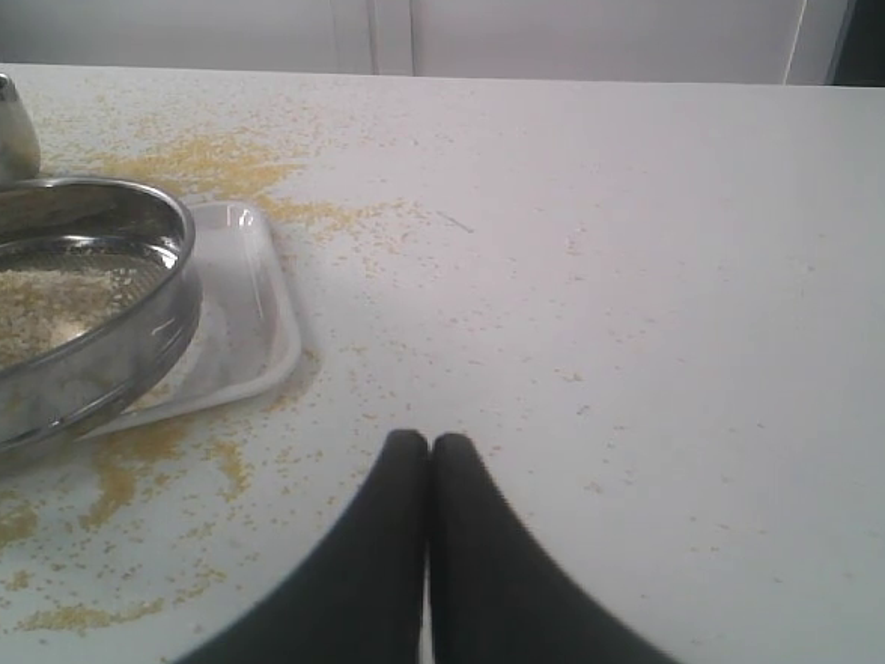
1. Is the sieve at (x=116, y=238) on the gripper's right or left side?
left
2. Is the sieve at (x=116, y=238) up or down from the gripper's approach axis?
down
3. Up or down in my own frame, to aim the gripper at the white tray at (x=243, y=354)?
down
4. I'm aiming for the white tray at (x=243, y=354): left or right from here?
left
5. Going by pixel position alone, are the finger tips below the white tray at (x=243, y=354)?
yes
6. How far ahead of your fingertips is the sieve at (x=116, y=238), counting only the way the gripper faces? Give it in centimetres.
33.4 centimetres
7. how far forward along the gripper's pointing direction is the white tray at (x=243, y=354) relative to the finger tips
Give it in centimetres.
25.3 centimetres
